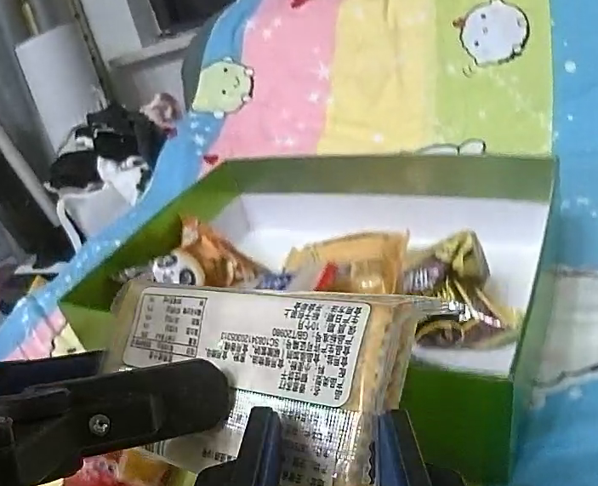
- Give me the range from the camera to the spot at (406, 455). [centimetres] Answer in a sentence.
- The distance between the lens and the spot at (406, 455) is 9.5 cm.
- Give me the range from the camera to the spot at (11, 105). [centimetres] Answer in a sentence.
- The distance between the lens and the spot at (11, 105) is 133.8 cm.
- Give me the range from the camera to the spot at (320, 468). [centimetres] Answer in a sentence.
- The distance between the lens and the spot at (320, 468) is 11.5 cm.
